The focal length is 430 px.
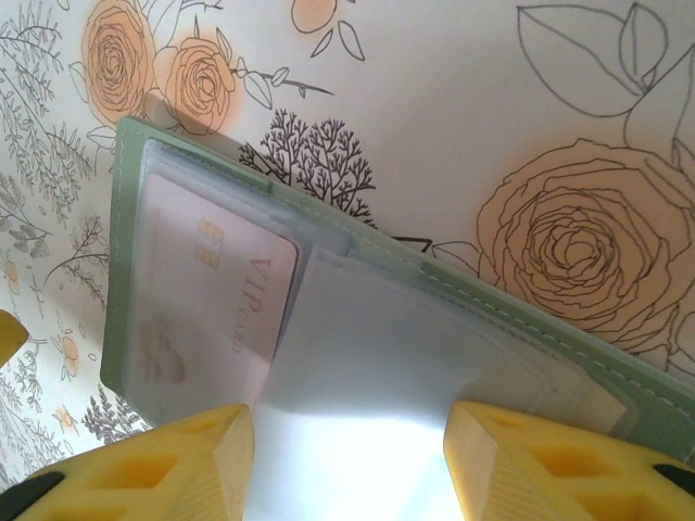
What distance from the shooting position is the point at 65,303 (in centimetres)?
18.7

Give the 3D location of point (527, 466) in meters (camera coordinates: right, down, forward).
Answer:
(0.027, 0.031, 0.063)

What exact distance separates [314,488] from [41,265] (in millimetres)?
165

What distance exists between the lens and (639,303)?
0.07 metres

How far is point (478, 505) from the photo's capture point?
0.265 ft

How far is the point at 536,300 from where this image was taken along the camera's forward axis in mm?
82

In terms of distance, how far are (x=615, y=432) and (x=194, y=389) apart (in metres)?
0.11

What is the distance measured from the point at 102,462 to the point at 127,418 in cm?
12.8

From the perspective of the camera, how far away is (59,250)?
18.1cm

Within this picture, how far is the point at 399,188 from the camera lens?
3.65 inches

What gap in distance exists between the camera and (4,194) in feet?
0.66

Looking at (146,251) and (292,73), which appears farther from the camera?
(146,251)

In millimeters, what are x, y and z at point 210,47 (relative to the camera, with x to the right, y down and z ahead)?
(-38, -58, 114)

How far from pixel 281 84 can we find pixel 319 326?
0.196 feet

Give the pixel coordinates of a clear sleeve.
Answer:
(379, 358)

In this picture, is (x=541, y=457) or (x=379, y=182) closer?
(x=541, y=457)

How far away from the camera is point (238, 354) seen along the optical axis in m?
0.12

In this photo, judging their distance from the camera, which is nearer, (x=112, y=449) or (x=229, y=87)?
(x=112, y=449)
